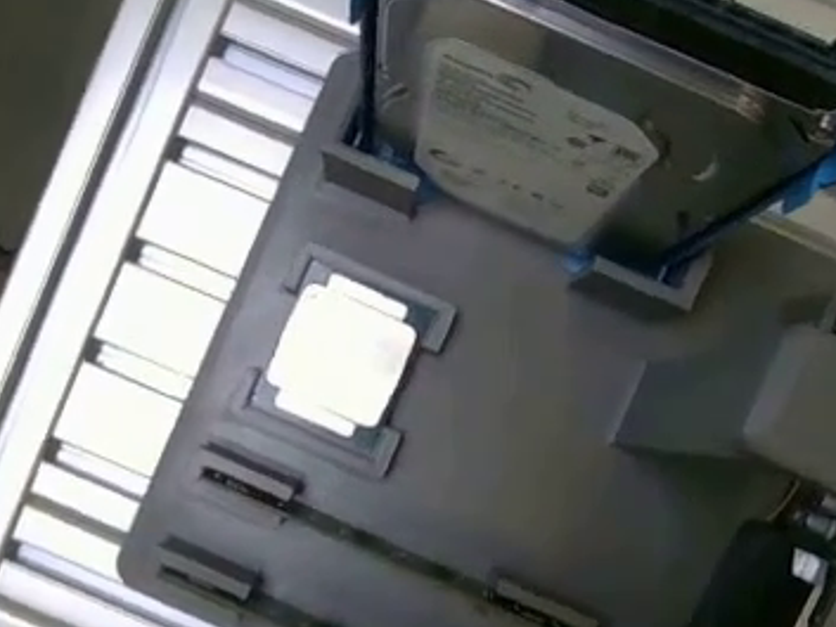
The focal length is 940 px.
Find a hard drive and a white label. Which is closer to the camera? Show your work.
Hard drive: at (612, 107), depth ≈ 20.3 cm
White label: at (526, 150), depth ≈ 24.7 cm
Compare the depths: 20.3 < 24.7
Closer to the camera: hard drive
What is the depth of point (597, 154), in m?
0.231
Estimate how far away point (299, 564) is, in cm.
33.1
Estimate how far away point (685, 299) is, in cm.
28.7
